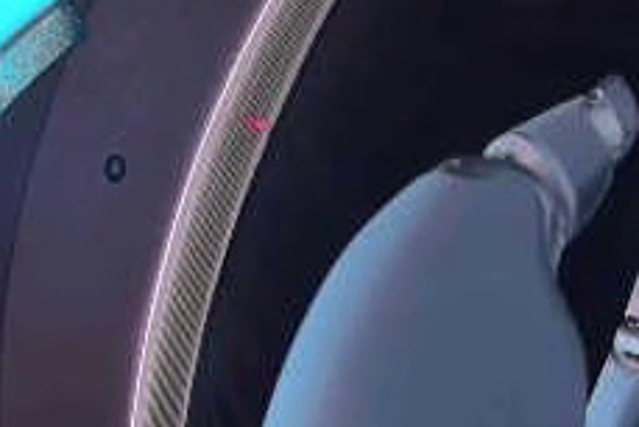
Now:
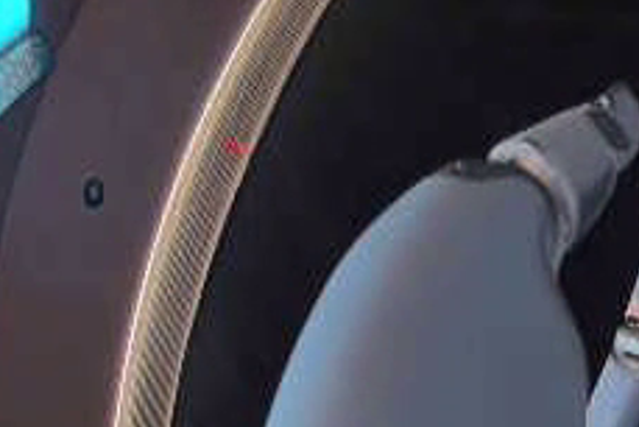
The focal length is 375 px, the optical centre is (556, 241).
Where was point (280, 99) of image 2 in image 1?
[298, 74]
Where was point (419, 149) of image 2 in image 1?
[437, 123]
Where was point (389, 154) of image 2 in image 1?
[407, 128]
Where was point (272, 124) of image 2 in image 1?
[290, 99]
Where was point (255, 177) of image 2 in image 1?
[274, 151]
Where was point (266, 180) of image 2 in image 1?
[285, 153]
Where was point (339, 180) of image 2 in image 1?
[357, 153]
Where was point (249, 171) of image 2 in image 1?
[268, 145]
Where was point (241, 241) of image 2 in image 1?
[260, 213]
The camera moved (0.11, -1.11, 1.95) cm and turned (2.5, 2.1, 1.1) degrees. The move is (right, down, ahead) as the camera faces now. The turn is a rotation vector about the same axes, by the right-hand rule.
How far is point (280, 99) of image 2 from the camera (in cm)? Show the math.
Same point in image 1: (298, 74)
Lens distortion: too large to triangulate
Depth ≈ 117.2 cm
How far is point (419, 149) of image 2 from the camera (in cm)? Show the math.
Same point in image 1: (437, 123)
Lens distortion: too large to triangulate
Depth ≈ 89.2 cm
